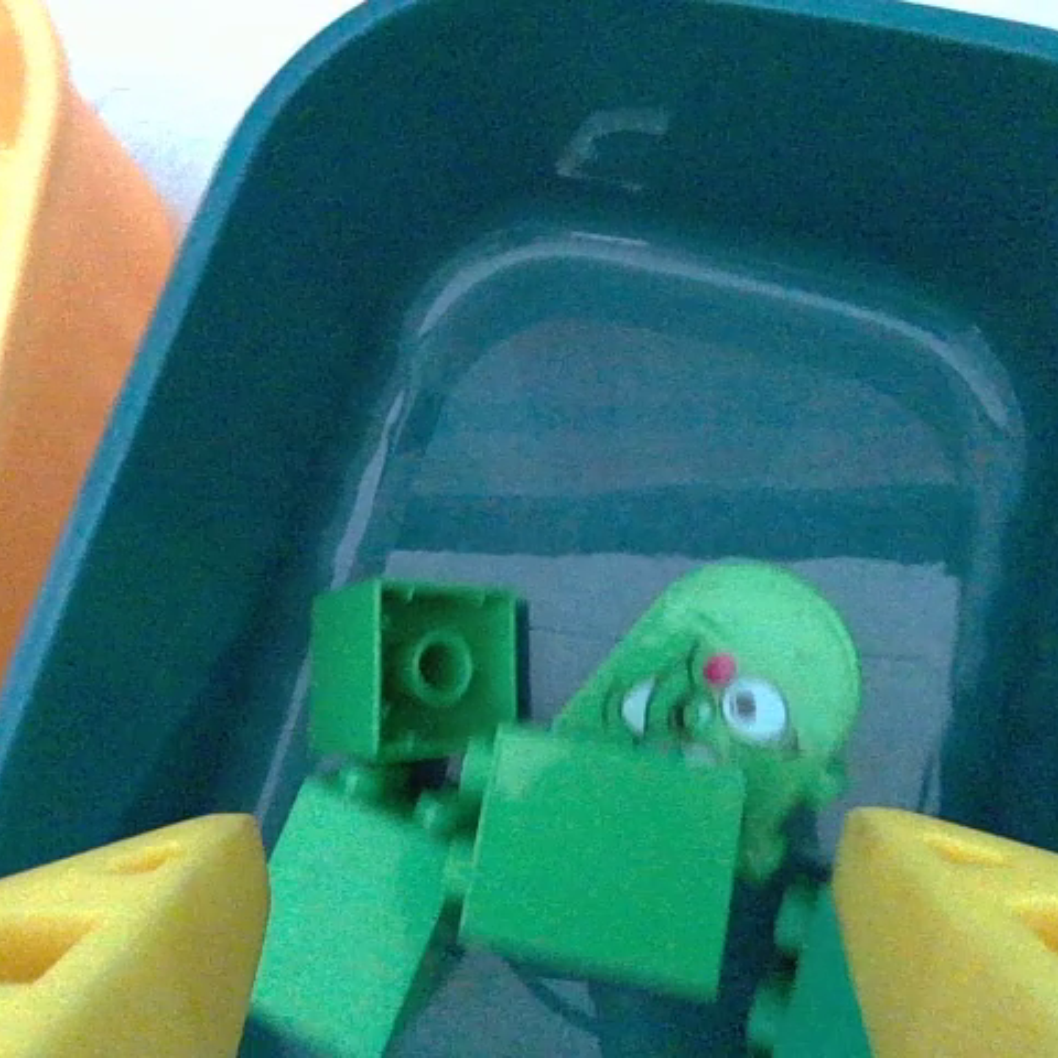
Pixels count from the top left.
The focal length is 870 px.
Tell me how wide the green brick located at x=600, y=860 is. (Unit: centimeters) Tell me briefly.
Just about 3.9 cm.
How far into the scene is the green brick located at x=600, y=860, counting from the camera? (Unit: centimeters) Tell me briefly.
Roughly 13.2 cm from the viewpoint.
